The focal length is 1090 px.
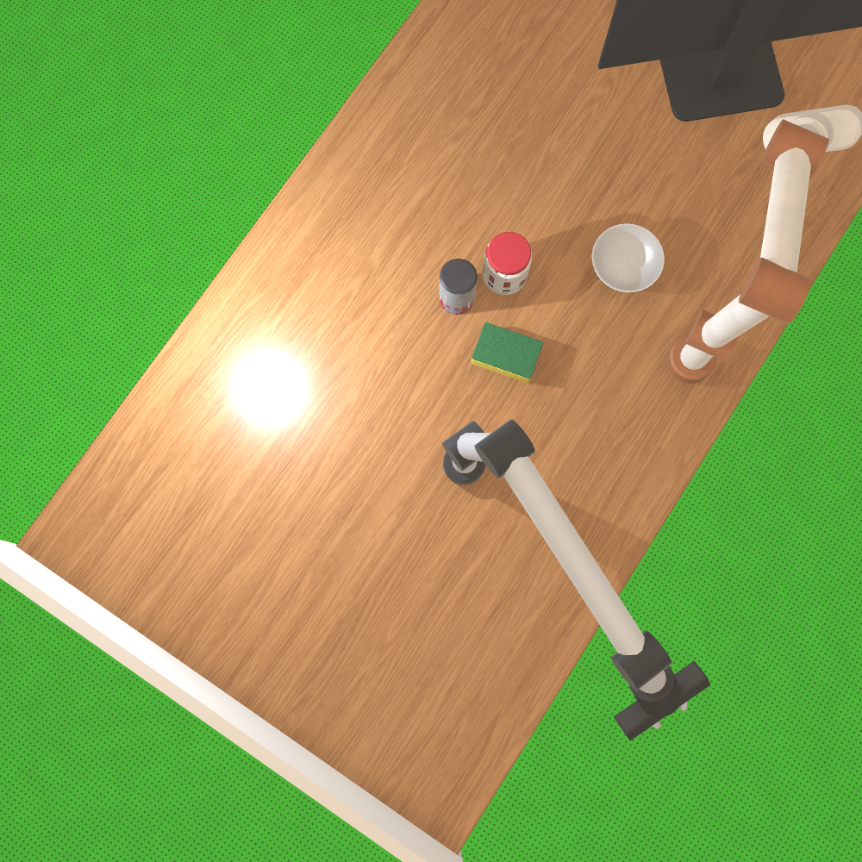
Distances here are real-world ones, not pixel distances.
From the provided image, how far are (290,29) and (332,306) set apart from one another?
1506 mm

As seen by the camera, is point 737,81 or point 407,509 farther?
point 737,81

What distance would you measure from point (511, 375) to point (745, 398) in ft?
3.966

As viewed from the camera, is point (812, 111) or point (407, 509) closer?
point (812, 111)

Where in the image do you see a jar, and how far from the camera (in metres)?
(507, 263), 1.909 metres

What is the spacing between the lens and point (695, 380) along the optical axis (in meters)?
1.961

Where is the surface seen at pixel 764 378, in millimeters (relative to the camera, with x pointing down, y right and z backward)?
(-142, 908, -2962)

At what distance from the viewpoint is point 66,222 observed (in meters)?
3.047

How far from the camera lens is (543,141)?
208.1cm

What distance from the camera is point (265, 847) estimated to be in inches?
106.86

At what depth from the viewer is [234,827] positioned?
2.724 metres

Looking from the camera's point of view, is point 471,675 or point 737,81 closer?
point 471,675

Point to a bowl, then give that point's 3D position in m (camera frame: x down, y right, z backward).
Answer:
(627,258), at (-0.323, 0.368, -2.030)

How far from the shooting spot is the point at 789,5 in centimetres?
189.6

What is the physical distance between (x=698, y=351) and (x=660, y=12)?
578 mm

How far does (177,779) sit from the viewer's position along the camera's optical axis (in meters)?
2.746

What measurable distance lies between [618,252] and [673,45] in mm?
378

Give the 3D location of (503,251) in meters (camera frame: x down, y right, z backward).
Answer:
(-0.316, 0.128, -1.913)

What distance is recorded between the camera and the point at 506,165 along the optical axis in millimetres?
2071
